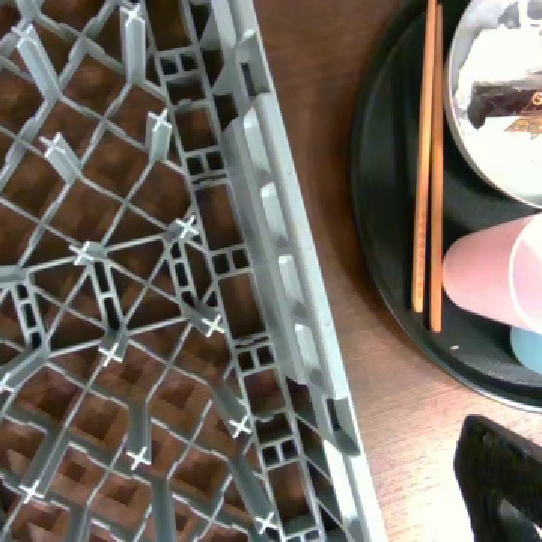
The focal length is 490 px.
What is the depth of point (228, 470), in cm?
33.6
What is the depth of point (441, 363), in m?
0.349
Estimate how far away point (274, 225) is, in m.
0.278
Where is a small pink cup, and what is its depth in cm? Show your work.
Location: (530, 270)
Edges: (532, 216), (532, 330)
Size in pixels = 330 - 216 = 114 px
Real size ≈ 6.7 cm
Distance = focal length × real size / size in pixels = 490 × 6.7 / 114 = 28.8 cm
